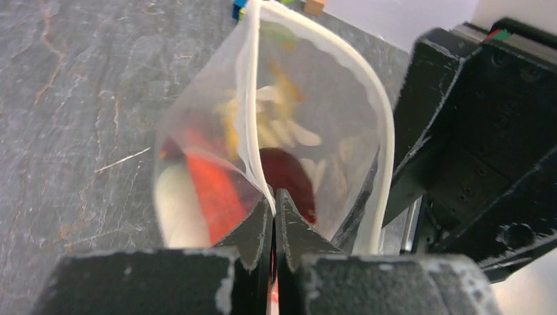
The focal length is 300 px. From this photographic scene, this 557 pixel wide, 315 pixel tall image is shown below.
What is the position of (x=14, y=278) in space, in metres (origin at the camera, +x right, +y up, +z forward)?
(-0.280, -0.128, 0.315)

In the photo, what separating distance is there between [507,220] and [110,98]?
431mm

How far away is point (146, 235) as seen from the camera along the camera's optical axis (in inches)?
13.95

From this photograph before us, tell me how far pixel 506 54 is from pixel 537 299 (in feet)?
1.706

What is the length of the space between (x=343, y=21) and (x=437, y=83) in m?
0.465

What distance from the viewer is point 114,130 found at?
0.382 meters

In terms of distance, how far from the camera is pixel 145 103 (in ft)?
1.314

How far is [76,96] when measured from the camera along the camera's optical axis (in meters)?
0.384

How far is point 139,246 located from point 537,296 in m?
0.563

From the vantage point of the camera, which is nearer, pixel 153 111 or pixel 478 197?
pixel 478 197

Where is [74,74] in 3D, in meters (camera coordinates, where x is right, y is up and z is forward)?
(-0.271, 0.110, 0.392)

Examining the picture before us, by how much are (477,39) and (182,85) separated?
37.8cm

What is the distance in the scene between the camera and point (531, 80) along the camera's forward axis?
3.80 inches

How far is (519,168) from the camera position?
0.367 feet

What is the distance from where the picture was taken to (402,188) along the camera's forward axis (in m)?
0.151

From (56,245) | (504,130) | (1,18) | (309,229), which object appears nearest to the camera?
(309,229)

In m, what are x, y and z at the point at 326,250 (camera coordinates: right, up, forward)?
(0.012, -0.024, 0.076)

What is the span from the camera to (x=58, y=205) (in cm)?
34.3

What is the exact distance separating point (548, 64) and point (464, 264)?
0.098m

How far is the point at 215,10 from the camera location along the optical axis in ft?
1.543

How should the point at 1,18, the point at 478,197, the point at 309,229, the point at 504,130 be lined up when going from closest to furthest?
the point at 309,229
the point at 504,130
the point at 478,197
the point at 1,18

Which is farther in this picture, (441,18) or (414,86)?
(441,18)

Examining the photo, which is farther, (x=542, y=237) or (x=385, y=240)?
(x=385, y=240)
